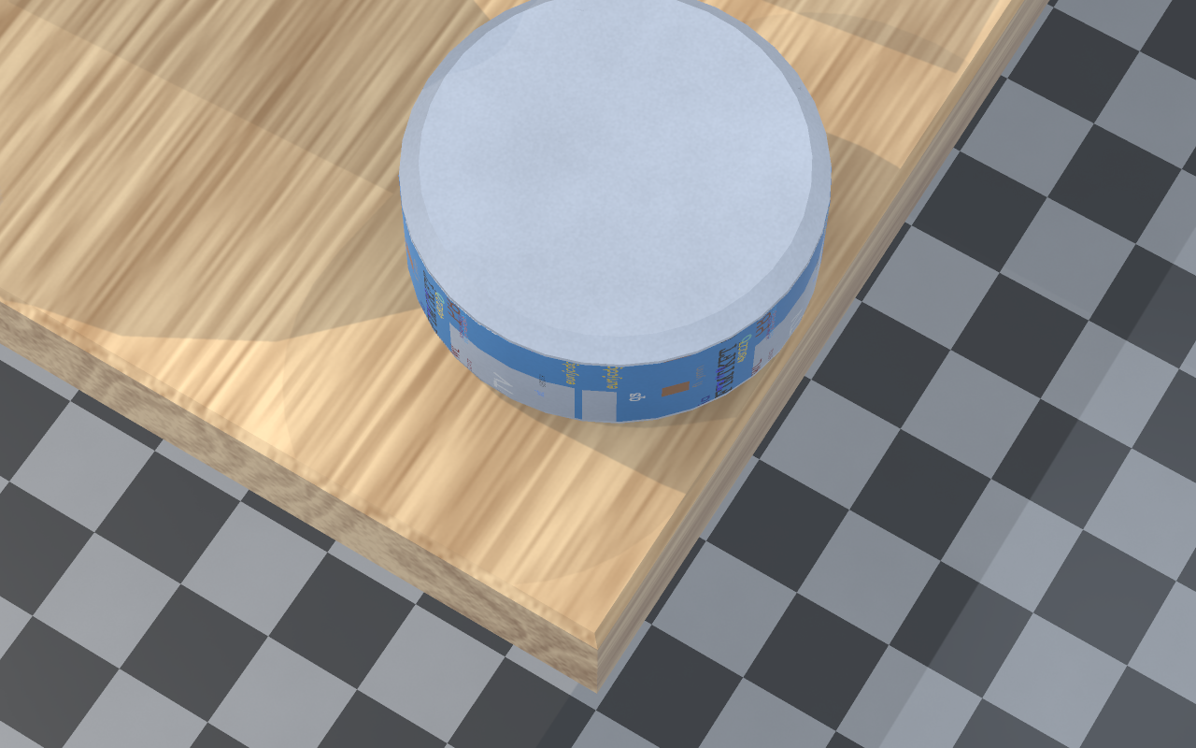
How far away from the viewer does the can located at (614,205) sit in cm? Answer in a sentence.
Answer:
The range from the camera to the can located at (614,205) is 62.4 cm.
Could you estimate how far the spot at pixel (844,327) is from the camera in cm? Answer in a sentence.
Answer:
The distance between the lens and the spot at pixel (844,327) is 143.8 cm.
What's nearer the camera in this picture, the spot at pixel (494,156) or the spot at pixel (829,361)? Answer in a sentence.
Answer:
Measured from the camera, the closer of the spot at pixel (494,156) and the spot at pixel (829,361) is the spot at pixel (494,156).
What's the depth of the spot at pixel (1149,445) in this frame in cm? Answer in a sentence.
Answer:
The distance from the camera to the spot at pixel (1149,445) is 141.5 cm.
